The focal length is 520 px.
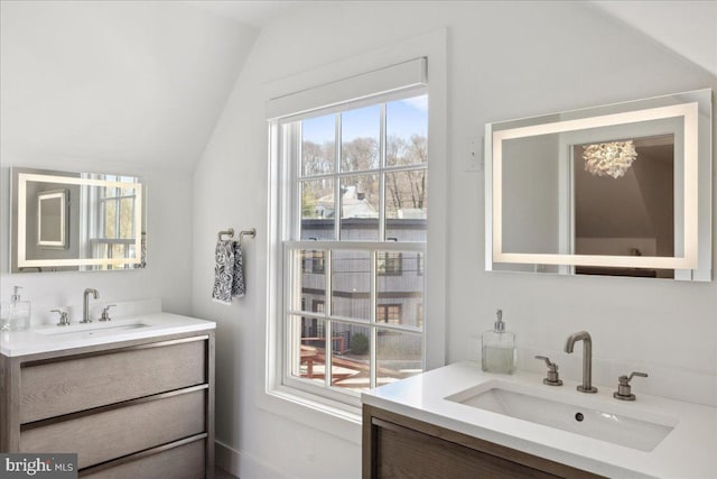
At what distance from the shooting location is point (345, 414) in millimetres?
2354

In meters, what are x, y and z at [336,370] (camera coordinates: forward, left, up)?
(2.52, 0.11, -0.64)

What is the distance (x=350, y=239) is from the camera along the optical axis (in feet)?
8.09

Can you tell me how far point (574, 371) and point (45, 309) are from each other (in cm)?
250

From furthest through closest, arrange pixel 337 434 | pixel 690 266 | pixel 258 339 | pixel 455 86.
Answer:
pixel 258 339, pixel 337 434, pixel 455 86, pixel 690 266

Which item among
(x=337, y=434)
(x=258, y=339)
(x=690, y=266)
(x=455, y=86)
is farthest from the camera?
(x=258, y=339)

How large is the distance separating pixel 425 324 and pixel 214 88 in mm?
1816

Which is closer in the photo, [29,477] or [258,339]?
[29,477]

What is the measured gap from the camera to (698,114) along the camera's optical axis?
143 centimetres

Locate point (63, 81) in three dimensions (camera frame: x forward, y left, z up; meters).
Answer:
(2.44, 1.39, 0.74)

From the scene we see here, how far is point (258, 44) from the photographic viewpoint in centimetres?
283

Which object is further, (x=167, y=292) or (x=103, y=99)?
(x=167, y=292)

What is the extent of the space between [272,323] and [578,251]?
1657mm

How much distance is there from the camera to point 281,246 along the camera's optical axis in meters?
2.76

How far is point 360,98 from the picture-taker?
7.55 ft

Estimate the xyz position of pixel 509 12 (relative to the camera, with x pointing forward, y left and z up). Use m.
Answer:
(1.83, -0.53, 0.80)

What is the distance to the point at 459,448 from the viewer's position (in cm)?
134

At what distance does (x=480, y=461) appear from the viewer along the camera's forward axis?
1.30m

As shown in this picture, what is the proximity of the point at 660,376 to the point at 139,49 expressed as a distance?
257 cm

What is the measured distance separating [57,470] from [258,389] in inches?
37.9

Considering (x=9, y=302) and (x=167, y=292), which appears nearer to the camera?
(x=9, y=302)

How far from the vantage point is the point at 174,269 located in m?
3.20

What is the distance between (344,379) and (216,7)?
75.5 inches
